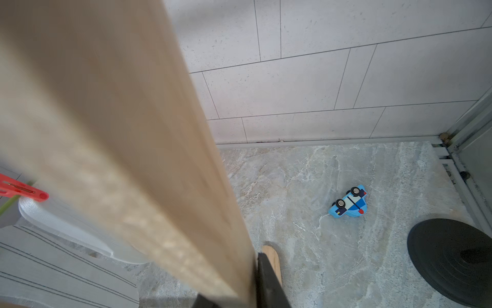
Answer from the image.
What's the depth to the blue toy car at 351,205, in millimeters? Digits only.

329

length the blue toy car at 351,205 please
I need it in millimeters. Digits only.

74

